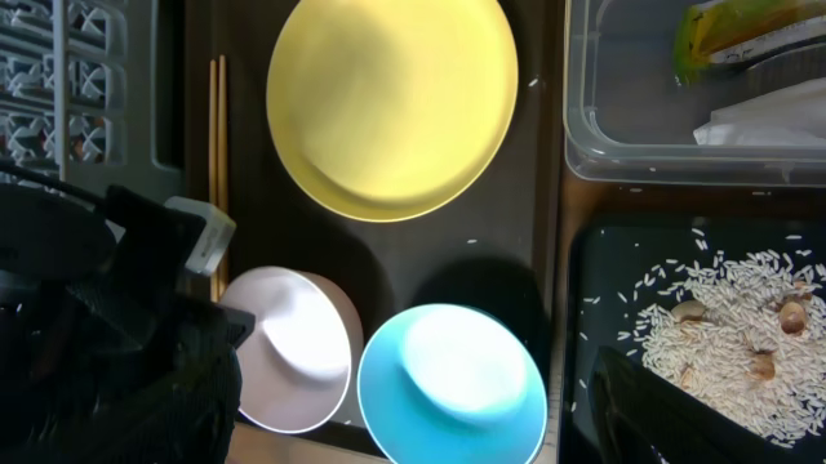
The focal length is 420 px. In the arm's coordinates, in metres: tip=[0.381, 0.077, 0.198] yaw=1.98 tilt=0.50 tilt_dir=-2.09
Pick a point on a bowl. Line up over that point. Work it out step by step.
Bowl: at (300, 353)
Where the gripper would land: (502, 271)
Offset right in the image ≈ -0.162 m
Offset up in the image ≈ -0.076 m
Image right, in the arm's axes = (cos(yaw), sin(yaw)) = (cos(1.98), sin(1.98)) = (-0.398, 0.917)
Image up, in the arm's axes = (-sin(yaw), cos(yaw)) = (-0.917, -0.398)
Move = offset right * image right + offset up * image up = -0.162 * (-0.398, 0.917) + (-0.076) * (-0.917, -0.398) = (0.134, -0.118) m
New position = tip + move = (0.381, 0.077) + (0.134, -0.118) = (0.515, -0.041) m
Length of the move = sqrt(0.134^2 + (-0.118)^2) = 0.179 m
Already lined up (within 0.02 m)? 0.179 >= 0.02, so no
